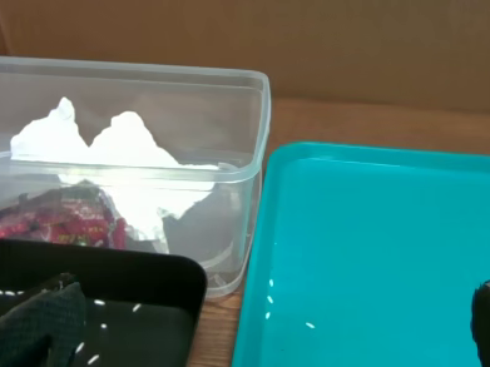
Lining my fingers up with the black tray at <41, 254> takes a sideways move of 6.3 in left.
Ignoring sideways offset, the black tray at <41, 254> is ahead of the fingertips along the tool axis by 5.7 in.
